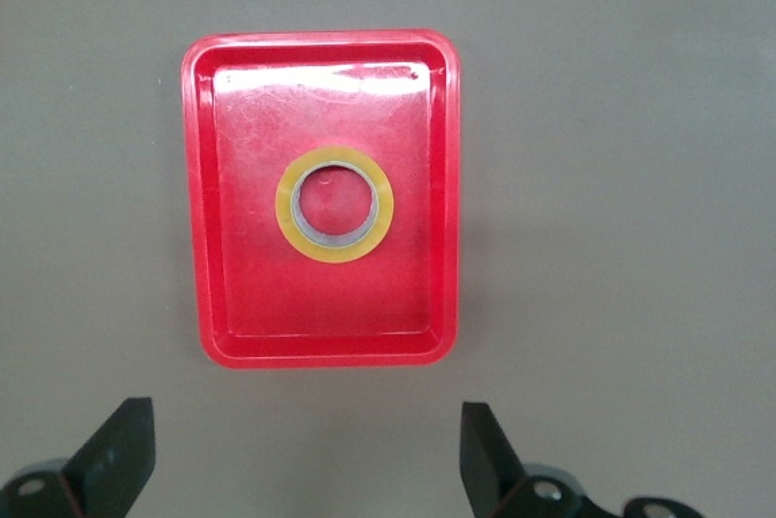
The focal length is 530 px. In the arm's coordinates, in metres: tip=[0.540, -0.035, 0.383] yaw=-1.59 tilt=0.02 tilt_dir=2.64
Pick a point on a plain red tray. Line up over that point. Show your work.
Plain red tray: at (207, 208)
Where the gripper would land: (336, 231)
Gap right in the picture ~ -0.128 m
Gap up in the picture ~ 0.028 m
Picture right, in the arm's axes = (cos(yaw), sin(yaw)) = (cos(-1.59), sin(-1.59)) = (-0.019, -1.000)
Picture up, in the arm's axes = (-sin(yaw), cos(yaw)) = (1.000, -0.019)
Move = gap right * picture right + gap up * picture up = -0.128 * (-0.019, -1.000) + 0.028 * (1.000, -0.019) = (0.030, 0.127) m
New position = tip + move = (0.540, -0.035) + (0.030, 0.127) = (0.570, 0.092) m
Length of the move = sqrt(0.030**2 + 0.127**2) = 0.130 m
Lined up before moving (within 0.02 m)? 0.130 >= 0.02, so no
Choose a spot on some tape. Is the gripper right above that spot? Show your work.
Tape: at (334, 204)
Where the gripper would land: (336, 231)
Gap right in the picture ~ -0.002 m
Gap up in the picture ~ 0.028 m
Picture right, in the arm's axes = (cos(yaw), sin(yaw)) = (cos(-1.59), sin(-1.59)) = (-0.019, -1.000)
Picture up, in the arm's axes = (-sin(yaw), cos(yaw)) = (1.000, -0.019)
Move = gap right * picture right + gap up * picture up = -0.002 * (-0.019, -1.000) + 0.028 * (1.000, -0.019) = (0.028, 0.001) m
New position = tip + move = (0.540, -0.035) + (0.028, 0.001) = (0.568, -0.034) m
Length of the move = sqrt(0.028**2 + 0.001**2) = 0.028 m
Lined up (within 0.02 m)? 0.028 >= 0.02, so no
